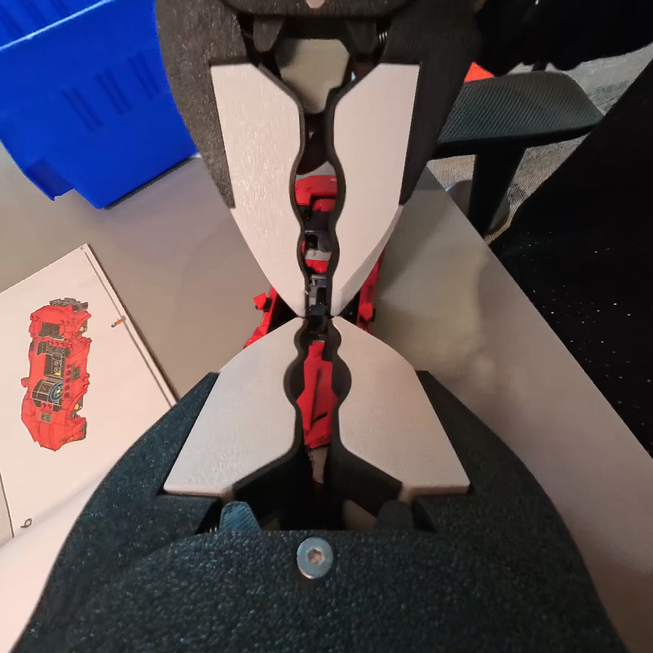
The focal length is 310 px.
### How far do you reckon the open instruction booklet @ (55, 372) is from the black chair @ (506, 109)?
457 millimeters

### How far do you reckon point (283, 127) is from the blue bin @ (79, 93)?
188 millimeters

### How far do you reckon point (580, 290) is from point (141, 412)?
280 millimeters

